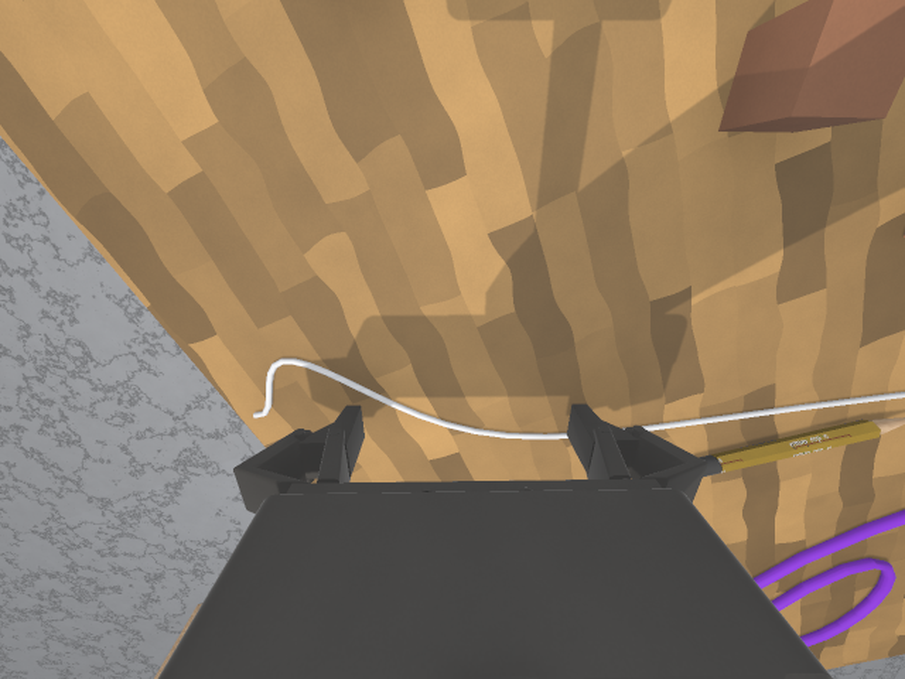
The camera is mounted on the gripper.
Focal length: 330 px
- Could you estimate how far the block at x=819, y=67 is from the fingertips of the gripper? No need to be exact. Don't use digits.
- seventeen centimetres
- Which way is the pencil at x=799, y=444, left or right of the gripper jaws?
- right
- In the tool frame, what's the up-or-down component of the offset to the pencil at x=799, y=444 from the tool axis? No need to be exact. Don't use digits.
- two centimetres down
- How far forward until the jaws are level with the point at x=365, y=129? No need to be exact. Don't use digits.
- one centimetre
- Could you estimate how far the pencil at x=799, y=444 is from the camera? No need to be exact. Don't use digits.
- eighteen centimetres
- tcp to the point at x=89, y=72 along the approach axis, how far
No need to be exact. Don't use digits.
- one centimetre
